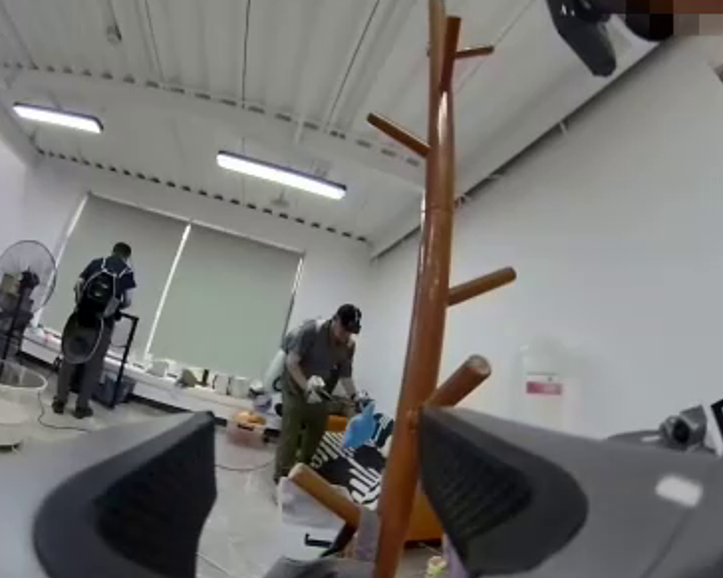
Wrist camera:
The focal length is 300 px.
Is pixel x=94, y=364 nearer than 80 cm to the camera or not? No
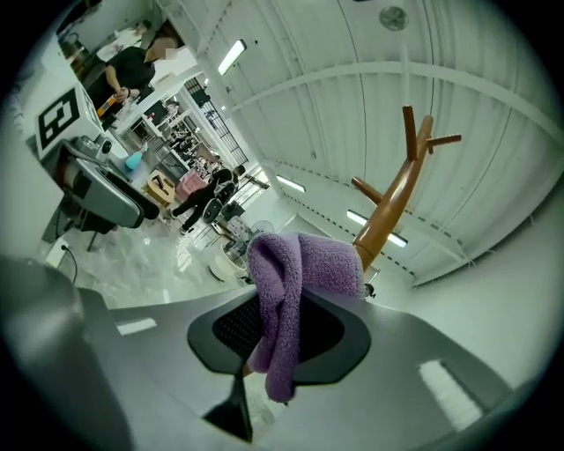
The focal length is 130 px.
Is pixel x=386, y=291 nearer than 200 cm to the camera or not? No
